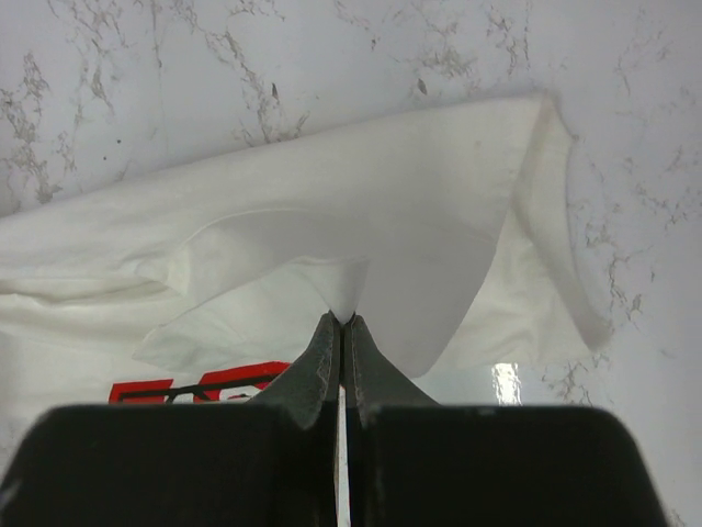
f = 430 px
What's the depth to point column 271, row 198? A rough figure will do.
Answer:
0.34 m.
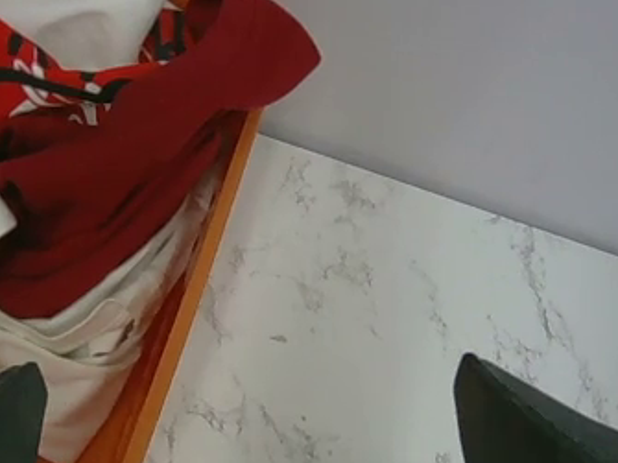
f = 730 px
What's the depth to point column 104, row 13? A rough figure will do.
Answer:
0.37 m.
